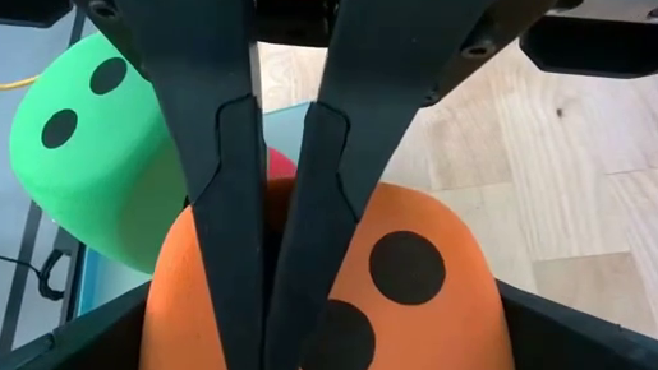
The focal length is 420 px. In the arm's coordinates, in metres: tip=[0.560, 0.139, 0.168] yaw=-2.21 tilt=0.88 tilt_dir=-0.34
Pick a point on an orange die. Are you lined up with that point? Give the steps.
Orange die: pixel (381, 319)
Going straight down, the gripper lands at: (318, 291)
Error right in the image ~ 0.017 m
Error up in the image ~ -0.012 m
Image right, in the arm's axes = (cos(yaw), sin(yaw)) = (cos(-2.21), sin(-2.21)) = (-0.597, -0.803)
Image up, in the arm's axes = (-sin(yaw), cos(yaw)) = (0.803, -0.597)
Move = error right * image right + error up * image up = 0.017 * (-0.597, -0.803) + (-0.012) * (0.803, -0.597) = (-0.020, -0.006) m
Target = tip + move = (0.560, 0.139) + (-0.020, -0.006) = (0.540, 0.133) m
Length of the move = sqrt((-0.020)**2 + (-0.006)**2) = 0.021 m
Lined up (within 0.02 m)? 0.021 >= 0.02, so no
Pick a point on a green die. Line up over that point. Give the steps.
Green die: pixel (93, 147)
Going straight down, the gripper lands at: (318, 291)
Error right in the image ~ -0.073 m
Error up in the image ~ 0.054 m
Image right, in the arm's axes = (cos(yaw), sin(yaw)) = (cos(-2.21), sin(-2.21)) = (-0.597, -0.803)
Image up, in the arm's axes = (-sin(yaw), cos(yaw)) = (0.803, -0.597)
Move = error right * image right + error up * image up = -0.073 * (-0.597, -0.803) + 0.054 * (0.803, -0.597) = (0.087, 0.026) m
Target = tip + move = (0.560, 0.139) + (0.087, 0.026) = (0.647, 0.165) m
Length of the move = sqrt(0.087**2 + 0.026**2) = 0.091 m
Lined up already (within 0.02 m)? 0.091 >= 0.02, so no
